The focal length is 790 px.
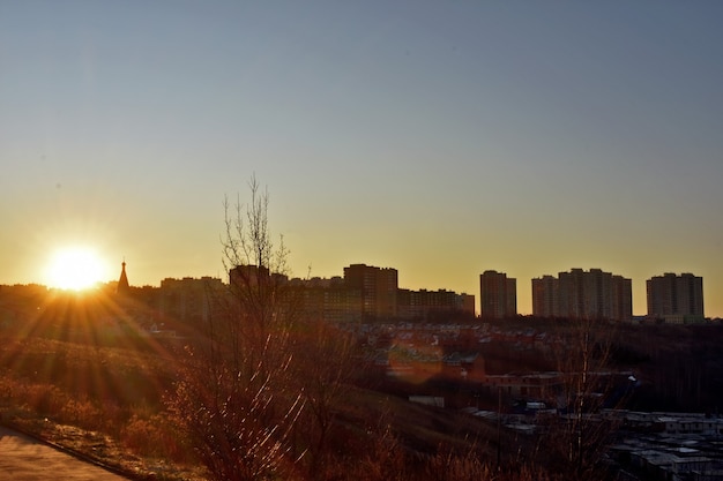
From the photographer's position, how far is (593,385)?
46.7ft

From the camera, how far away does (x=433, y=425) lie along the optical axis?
38.7 meters

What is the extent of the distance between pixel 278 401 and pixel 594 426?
6.82 meters

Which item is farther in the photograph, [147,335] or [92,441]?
[147,335]

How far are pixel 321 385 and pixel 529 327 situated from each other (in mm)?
68489

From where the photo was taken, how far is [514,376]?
6175 cm

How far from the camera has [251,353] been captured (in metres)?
8.86

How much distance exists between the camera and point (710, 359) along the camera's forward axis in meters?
72.4

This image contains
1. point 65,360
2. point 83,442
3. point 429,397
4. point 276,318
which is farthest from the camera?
point 429,397

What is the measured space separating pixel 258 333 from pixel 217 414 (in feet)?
10.4

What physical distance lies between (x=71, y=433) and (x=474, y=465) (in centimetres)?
760

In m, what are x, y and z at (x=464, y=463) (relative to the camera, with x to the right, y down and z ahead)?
(1.55, 3.34, 11.80)

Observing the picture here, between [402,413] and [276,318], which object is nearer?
[276,318]

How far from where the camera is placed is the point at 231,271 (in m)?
11.9

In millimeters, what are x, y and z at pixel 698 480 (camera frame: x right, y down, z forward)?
(12956, 9245, 30312)

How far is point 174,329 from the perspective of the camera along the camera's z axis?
183ft

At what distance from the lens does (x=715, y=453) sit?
1654 inches

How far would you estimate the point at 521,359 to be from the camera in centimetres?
6994

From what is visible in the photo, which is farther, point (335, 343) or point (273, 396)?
point (335, 343)

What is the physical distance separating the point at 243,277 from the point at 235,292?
0.25 metres

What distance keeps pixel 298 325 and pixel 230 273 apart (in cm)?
156

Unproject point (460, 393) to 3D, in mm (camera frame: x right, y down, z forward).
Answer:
(7005, 10896, 55875)

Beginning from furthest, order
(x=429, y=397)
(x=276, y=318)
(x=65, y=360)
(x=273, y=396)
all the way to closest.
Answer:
1. (x=429, y=397)
2. (x=65, y=360)
3. (x=276, y=318)
4. (x=273, y=396)
